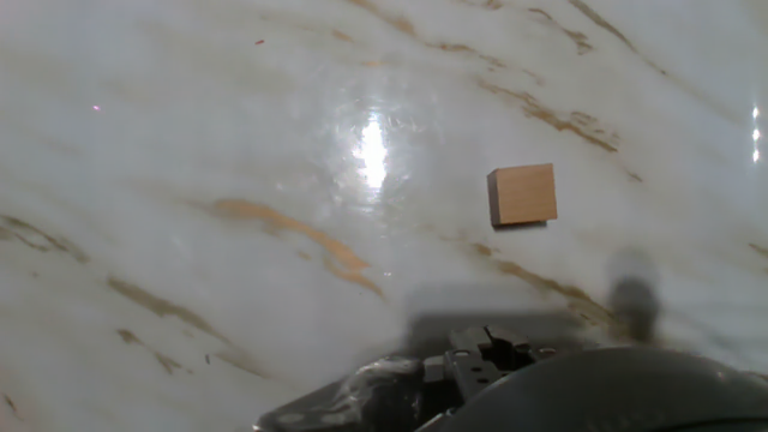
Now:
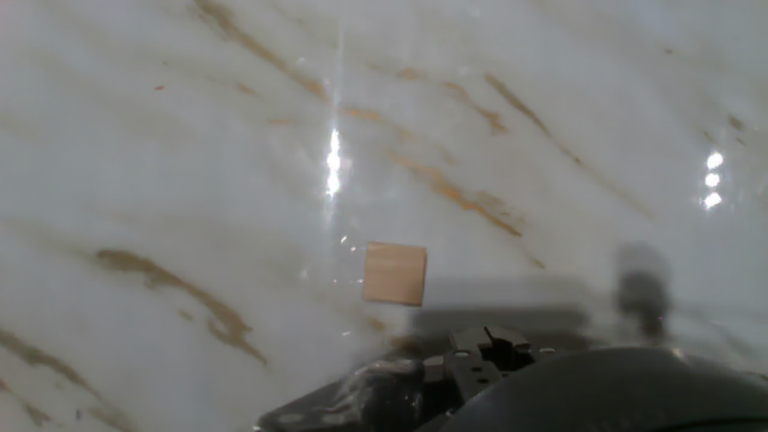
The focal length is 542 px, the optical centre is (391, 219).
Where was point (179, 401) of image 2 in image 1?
[305, 337]
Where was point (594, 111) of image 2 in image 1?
[676, 24]
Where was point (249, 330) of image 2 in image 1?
[366, 266]
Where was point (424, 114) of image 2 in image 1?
[512, 42]
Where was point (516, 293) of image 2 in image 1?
[617, 206]
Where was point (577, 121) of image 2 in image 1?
[661, 35]
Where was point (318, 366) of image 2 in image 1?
[433, 293]
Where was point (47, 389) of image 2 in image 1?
[177, 337]
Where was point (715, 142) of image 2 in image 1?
out of view
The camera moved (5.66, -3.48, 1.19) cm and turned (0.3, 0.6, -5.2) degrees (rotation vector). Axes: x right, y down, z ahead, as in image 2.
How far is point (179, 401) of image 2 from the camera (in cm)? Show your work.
Match in image 1: (305, 337)
Lens distortion: small
With the camera's turn undone = (305, 337) rotated by (-0.3, -0.6, 5.2) degrees = (289, 332)
Shift in x = 289 − 179 = 110 px
Pixels from centre = 289 − 391 = -102 px
Depth = (focal length × move right − pixels from centre × move ahead) / shift = (542 × 5.66 − (-102) × 1.19) / 110 = (3067.72 − (-121.38)) / 110 = 3189.1 / 110 = 29.0 cm
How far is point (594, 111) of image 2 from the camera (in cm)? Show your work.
Match in image 1: (676, 24)
Lens distortion: small
With the camera's turn undone = (676, 24) rotated by (-0.3, -0.6, 5.2) degrees = (685, 54)
Shift in x = 685 − 594 = 91 px
Pixels from centre = 685 − 391 = 294 px
Depth = (focal length × move right − pixels from centre × move ahead) / shift = (542 × 5.66 − 294 × 1.19) / 91 = (3067.72 − 349.86) / 91 = 2717.86 / 91 = 29.9 cm
